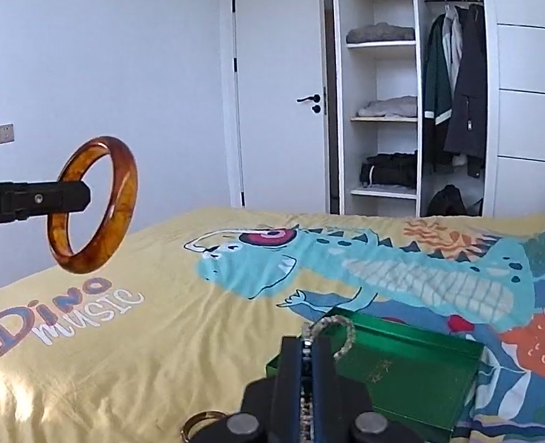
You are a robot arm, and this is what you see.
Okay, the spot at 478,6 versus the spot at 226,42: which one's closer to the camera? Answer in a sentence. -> Between the spot at 478,6 and the spot at 226,42, the one more in the foreground is the spot at 478,6.
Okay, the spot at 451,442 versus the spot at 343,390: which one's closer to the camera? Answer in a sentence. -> Between the spot at 451,442 and the spot at 343,390, the one more in the foreground is the spot at 343,390.
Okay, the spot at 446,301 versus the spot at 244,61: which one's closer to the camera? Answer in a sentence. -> Between the spot at 446,301 and the spot at 244,61, the one more in the foreground is the spot at 446,301.
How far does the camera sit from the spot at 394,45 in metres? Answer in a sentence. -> From the viewpoint of this photo, the spot at 394,45 is 1.70m away.
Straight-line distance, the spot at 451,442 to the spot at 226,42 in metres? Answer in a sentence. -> Going straight from the spot at 451,442 to the spot at 226,42 covers 2.90m.
